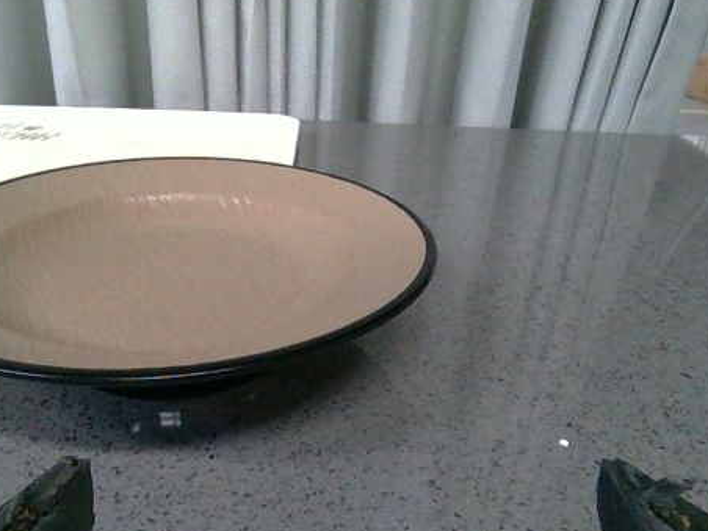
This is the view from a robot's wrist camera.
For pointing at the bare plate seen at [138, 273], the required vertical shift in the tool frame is down.
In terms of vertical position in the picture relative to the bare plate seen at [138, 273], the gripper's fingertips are further down.
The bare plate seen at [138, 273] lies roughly 215 millimetres from the fingertips.
